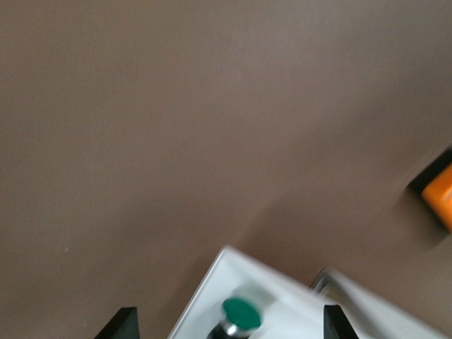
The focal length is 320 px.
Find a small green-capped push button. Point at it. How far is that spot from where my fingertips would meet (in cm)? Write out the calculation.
Where the fingertips would meet: at (230, 310), depth: about 16.4 cm
Small green-capped push button: at (241, 313), depth: about 27.9 cm
Forward = object depth - fingertip depth = 27.9 - 16.4 = 11.5 cm
Right of the fingertips: about 0.2 cm
Down from the fingertips: about 4.4 cm
Total distance = sqrt(forward^2 + right^2 + down^2) = sqrt(11.5^2 + 0.2^2 + 4.4^2) = 12.3 cm
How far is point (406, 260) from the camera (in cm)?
39.2
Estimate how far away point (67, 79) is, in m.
0.31
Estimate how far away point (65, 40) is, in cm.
30.7
